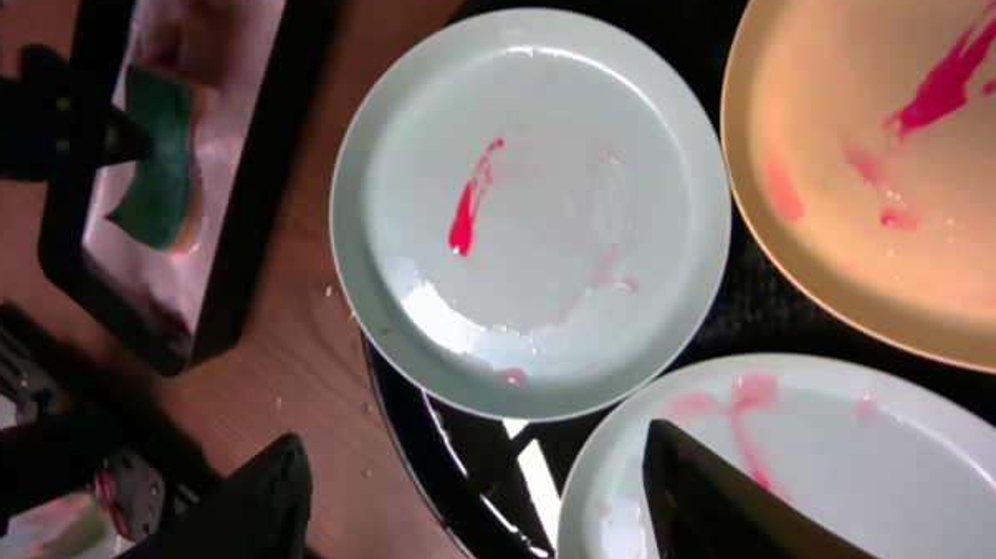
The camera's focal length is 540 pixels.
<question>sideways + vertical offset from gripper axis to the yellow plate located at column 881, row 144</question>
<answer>The gripper should go 153 mm right and 33 mm up.</answer>
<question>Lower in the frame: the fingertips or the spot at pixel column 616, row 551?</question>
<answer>In the frame, the spot at pixel column 616, row 551 appears lower than the fingertips.</answer>
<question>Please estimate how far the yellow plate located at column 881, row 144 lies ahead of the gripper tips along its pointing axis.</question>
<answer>Looks like 126 mm.</answer>
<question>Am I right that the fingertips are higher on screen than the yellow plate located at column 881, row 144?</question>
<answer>No.</answer>
